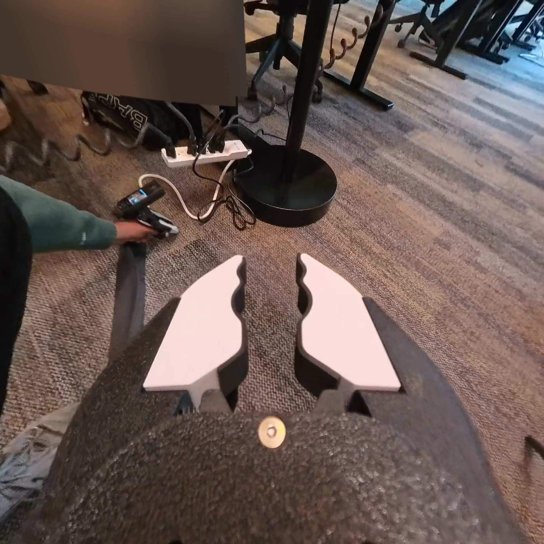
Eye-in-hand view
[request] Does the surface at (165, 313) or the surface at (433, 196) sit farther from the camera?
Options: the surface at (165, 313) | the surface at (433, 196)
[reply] the surface at (433, 196)
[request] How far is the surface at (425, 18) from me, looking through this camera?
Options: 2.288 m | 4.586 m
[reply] 2.288 m
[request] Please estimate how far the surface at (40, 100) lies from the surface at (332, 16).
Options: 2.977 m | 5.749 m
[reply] 2.977 m
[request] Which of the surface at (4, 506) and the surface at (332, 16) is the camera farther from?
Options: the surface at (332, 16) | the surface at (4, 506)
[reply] the surface at (332, 16)
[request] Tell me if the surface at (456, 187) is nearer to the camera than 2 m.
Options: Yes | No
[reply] Yes
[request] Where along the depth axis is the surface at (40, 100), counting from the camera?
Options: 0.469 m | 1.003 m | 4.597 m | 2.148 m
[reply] 1.003 m
